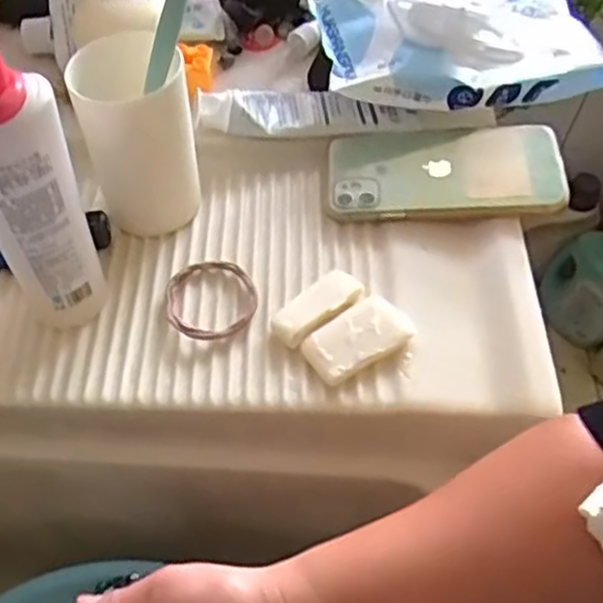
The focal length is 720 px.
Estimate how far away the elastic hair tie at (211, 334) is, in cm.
44.8
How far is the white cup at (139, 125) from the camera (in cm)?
45.7
